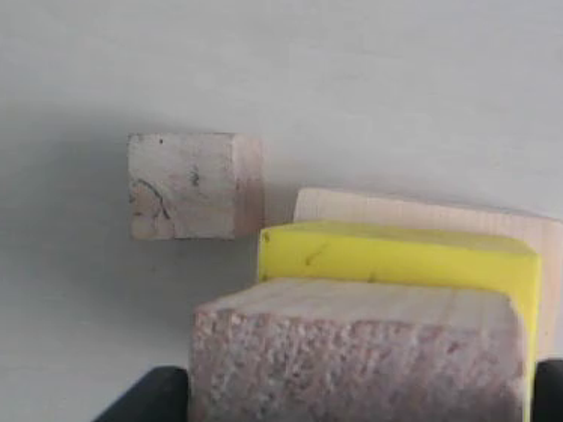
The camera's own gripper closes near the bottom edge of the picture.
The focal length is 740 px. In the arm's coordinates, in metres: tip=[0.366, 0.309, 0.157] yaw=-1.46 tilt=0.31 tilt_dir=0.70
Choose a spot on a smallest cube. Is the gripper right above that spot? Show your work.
Smallest cube: at (196, 187)
Going straight down, the gripper lands at: (361, 419)
Error right in the image ≈ -0.083 m
Error up in the image ≈ 0.025 m
Image right, in the arm's axes = (cos(yaw), sin(yaw)) = (cos(-1.46), sin(-1.46)) = (0.111, -0.994)
Image up, in the arm's axes = (-sin(yaw), cos(yaw)) = (0.994, 0.111)
Move = error right × image right + error up × image up = -0.083 × (0.111, -0.994) + 0.025 × (0.994, 0.111) = (0.016, 0.085) m
Goal = tip + move = (0.366, 0.309) + (0.016, 0.085) = (0.382, 0.394) m
Distance to move = √(0.016² + 0.085²) = 0.086 m
Lined up (within 0.02 m)? 0.086 ≥ 0.02, so no
